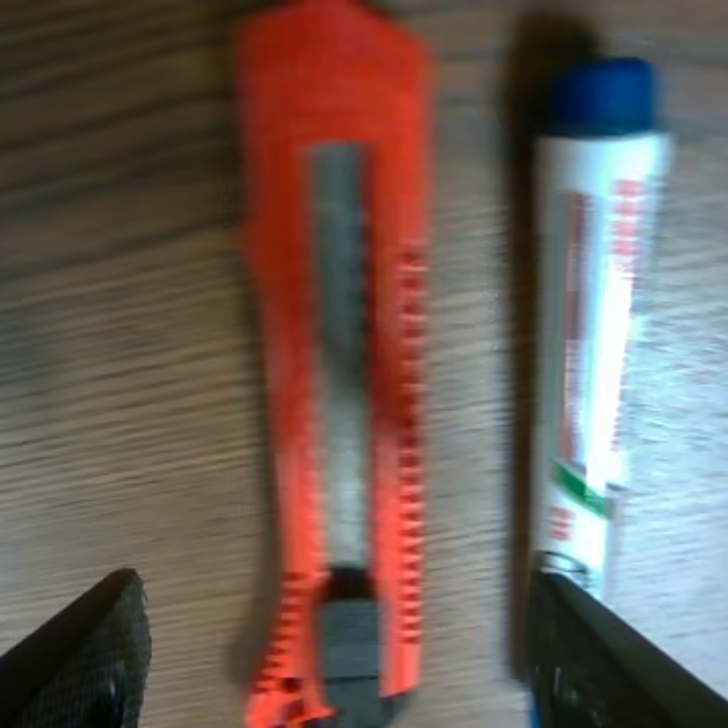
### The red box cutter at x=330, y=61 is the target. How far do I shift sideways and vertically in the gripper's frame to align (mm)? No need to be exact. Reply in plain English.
The sideways and vertical offset from the gripper's axis to the red box cutter at x=330, y=61 is 1 mm left and 71 mm up.

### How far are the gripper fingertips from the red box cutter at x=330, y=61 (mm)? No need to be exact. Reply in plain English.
The straight-line distance between the gripper tips and the red box cutter is 75 mm.

